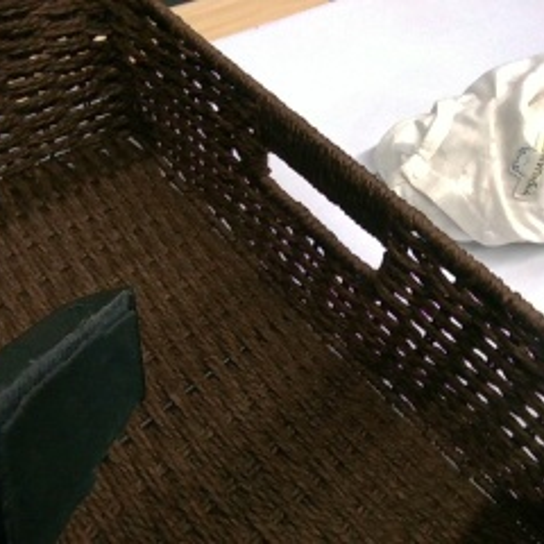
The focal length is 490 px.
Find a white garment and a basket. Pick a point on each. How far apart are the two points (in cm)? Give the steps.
White garment: at (508, 164), depth ~ 29.2 cm
Basket: at (375, 409), depth ~ 25.7 cm
Offset across the image ~ 15.9 cm
Depth offset = 29.2 - 25.7 = 3.5 cm
Straight-line distance = sqrt(offset across the image**2 + depth offset**2) = sqrt(15.9**2 + 3.5**2) = 16.3 cm
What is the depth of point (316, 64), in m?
0.442
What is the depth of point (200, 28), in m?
0.471
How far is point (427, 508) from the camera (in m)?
0.232
